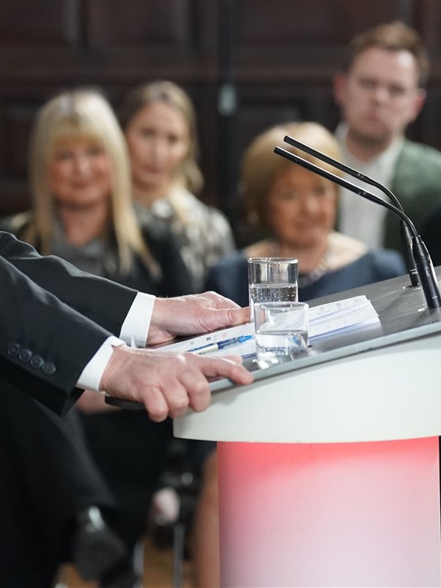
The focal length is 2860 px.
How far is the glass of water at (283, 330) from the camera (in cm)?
373.4
